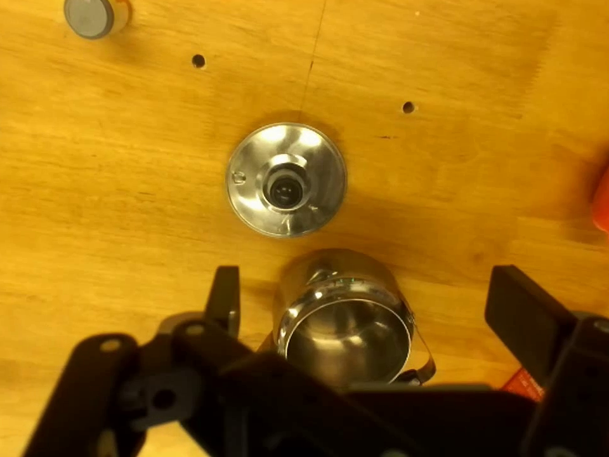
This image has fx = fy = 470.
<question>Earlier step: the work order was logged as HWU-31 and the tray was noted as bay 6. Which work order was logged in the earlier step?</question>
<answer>The work order logged was HWU-31.</answer>
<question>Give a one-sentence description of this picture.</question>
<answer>A wooden surface seen from above holds shiny metal items and a few partly visible objects, with a dark gripper reaching in from the bottom.</answer>
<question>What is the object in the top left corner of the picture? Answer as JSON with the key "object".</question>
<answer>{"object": "a small cylindrical container with a grey top"}</answer>
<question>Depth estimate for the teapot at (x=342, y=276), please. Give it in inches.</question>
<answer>Roughly 14.1 inches from the viewpoint.</answer>
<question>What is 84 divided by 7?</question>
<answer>It's 12.</answer>
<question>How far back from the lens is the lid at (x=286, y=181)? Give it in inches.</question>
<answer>About 13.7 inches from the camera.</answer>
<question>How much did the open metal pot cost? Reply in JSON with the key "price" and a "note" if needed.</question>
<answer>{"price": null, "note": "The photo doesn't show what it cost, so I can't tell."}</answer>
